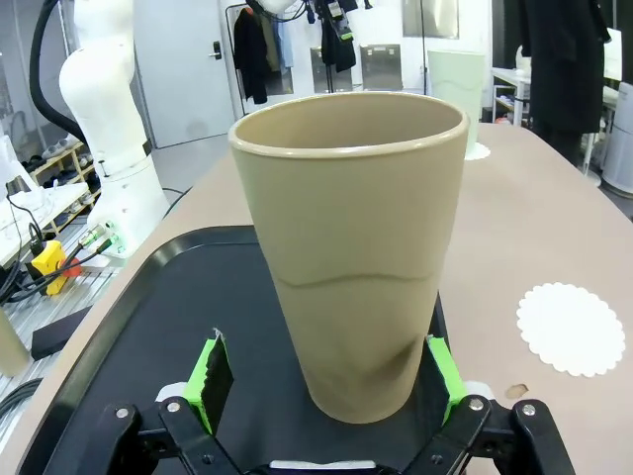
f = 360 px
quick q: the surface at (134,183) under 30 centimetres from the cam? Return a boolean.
false
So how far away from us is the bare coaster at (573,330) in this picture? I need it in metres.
0.22 metres
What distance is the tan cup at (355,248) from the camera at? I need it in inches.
4 inches
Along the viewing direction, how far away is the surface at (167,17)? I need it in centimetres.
311 centimetres
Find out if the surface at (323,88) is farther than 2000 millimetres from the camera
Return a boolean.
true
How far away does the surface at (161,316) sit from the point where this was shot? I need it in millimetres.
269 millimetres
